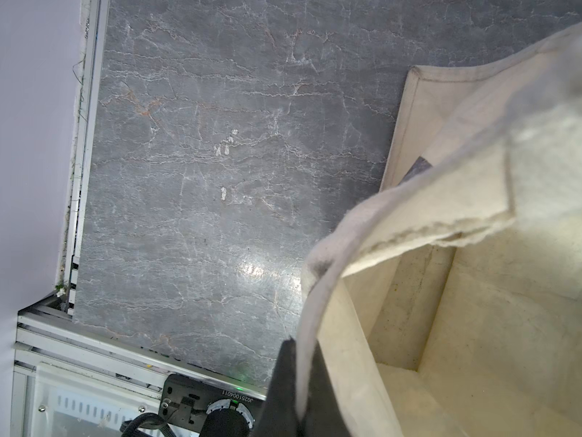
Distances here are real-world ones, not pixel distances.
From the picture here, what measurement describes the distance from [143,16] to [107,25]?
45 millimetres

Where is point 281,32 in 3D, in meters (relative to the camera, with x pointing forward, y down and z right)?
(0.260, -0.185, -0.010)

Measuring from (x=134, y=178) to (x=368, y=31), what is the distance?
0.31 m

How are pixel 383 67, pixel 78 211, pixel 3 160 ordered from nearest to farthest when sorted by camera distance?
1. pixel 383 67
2. pixel 3 160
3. pixel 78 211

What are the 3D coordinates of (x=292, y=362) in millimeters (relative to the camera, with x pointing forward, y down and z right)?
(77, 42, 1)

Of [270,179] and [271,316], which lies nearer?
[270,179]

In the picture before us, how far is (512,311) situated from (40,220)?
563mm

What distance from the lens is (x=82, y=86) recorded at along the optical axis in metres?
0.33

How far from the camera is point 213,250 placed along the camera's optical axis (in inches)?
12.25

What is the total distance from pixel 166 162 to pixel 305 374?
29.2 centimetres

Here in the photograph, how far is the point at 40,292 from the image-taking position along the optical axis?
1.205 ft

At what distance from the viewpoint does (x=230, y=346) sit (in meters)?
0.34

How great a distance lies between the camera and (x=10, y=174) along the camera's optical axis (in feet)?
0.95

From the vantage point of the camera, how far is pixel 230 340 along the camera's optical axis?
1.093ft

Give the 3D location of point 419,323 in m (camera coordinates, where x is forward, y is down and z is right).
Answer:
(0.296, 0.119, 0.156)

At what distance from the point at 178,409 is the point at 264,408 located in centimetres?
37.8

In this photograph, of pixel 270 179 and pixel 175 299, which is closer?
pixel 270 179

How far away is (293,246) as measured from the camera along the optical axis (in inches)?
11.88

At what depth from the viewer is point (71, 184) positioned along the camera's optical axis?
0.35 meters

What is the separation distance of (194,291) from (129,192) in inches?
5.57

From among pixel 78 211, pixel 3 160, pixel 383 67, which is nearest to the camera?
pixel 383 67

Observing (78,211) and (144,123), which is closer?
(144,123)

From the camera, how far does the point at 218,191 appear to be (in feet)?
0.97
